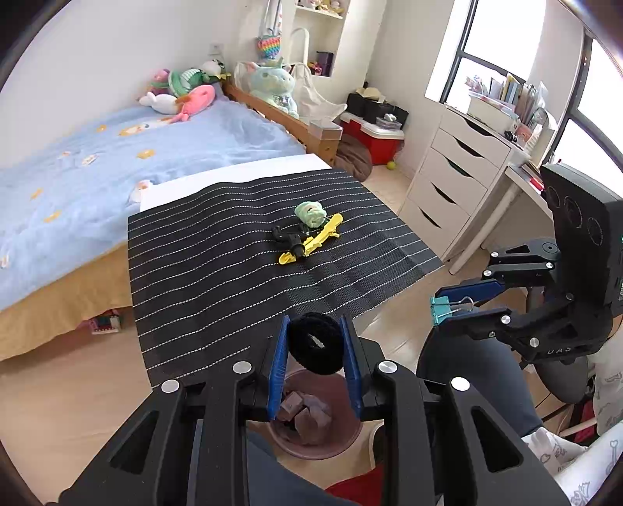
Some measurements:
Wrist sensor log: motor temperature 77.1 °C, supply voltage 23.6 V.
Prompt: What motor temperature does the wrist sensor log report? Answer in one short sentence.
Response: The motor temperature is 77.1 °C.

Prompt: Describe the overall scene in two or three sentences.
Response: A bright bedroom has a bed with plush toys on the left, and a white chest of drawers near the windows on the right. In the middle, a few small items, including a yellow one, lie on a dark striped cloth. Black robotic gripper parts fill the foreground, with a bin below them.

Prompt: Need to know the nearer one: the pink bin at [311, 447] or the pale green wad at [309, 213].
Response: the pale green wad

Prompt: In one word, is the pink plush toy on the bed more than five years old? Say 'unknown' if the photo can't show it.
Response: Unknown

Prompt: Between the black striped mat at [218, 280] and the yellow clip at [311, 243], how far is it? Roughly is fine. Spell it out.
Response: five inches

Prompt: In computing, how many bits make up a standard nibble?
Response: Four bits

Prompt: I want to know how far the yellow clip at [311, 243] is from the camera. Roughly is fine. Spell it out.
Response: twelve inches

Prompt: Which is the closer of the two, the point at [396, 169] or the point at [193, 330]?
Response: the point at [193, 330]

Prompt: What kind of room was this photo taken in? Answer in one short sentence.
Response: It was taken in a bedroom.

